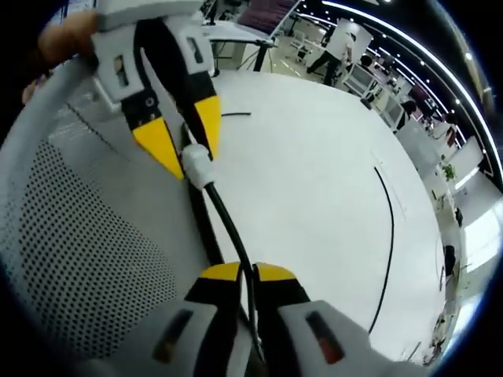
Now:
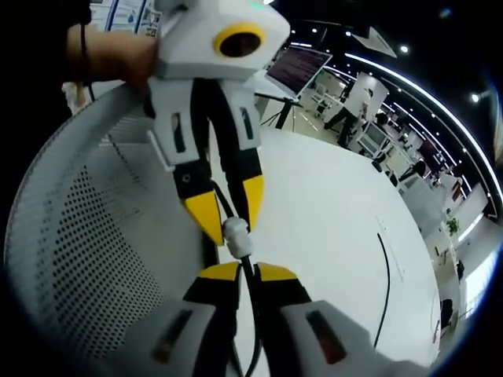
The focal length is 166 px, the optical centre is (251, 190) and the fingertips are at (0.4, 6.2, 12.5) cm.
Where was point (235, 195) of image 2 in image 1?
[190, 121]
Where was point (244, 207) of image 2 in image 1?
[201, 131]
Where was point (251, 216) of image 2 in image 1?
[209, 140]
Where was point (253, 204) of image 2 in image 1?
[210, 127]
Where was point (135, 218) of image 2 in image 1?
[114, 184]
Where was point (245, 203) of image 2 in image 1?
[201, 127]
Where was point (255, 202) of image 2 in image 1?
[211, 124]
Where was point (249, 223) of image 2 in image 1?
[209, 149]
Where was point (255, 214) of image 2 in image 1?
[214, 138]
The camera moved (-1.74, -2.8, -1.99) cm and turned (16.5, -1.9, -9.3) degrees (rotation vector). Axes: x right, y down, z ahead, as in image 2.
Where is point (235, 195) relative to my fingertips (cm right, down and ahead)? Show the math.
Same point in image 1: (190, 121)
Lens distortion: too large to triangulate
Depth by eye ≈ 13.7 cm
Right of the camera = (x - centre x) * depth / focal length = (235 - 251) * 13.7 / 166 = -1.3 cm
Down from the camera = (y - centre y) * depth / focal length = (195 - 190) * 13.7 / 166 = 0.4 cm
From the fingertips = (right, down, depth) - fingertips = (-1.3, 0.4, 13.7) - (0.4, 6.2, 12.5) = (-1.7, -5.8, 1.2) cm
Between the fingers? no
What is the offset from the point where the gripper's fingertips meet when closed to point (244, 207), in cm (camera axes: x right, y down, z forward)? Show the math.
Same point in image 1: (201, 131)
Lens distortion: too large to triangulate
Depth by eye ≈ 13.3 cm
Right of the camera = (x - centre x) * depth / focal length = (244 - 251) * 13.3 / 166 = -0.6 cm
Down from the camera = (y - centre y) * depth / focal length = (207 - 190) * 13.3 / 166 = 1.4 cm
From the fingertips = (right, down, depth) - fingertips = (-0.6, 1.4, 13.3) - (0.4, 6.2, 12.5) = (-1.0, -4.8, 0.8) cm
Between the fingers? no
